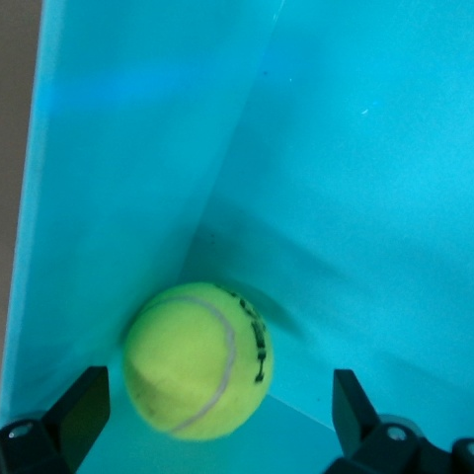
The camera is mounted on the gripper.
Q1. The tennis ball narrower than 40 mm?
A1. No.

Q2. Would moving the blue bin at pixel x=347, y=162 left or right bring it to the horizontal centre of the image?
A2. Left.

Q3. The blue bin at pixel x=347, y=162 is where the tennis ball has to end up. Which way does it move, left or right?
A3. Right.

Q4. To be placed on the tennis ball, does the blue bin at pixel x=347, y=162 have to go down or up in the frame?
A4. Down.

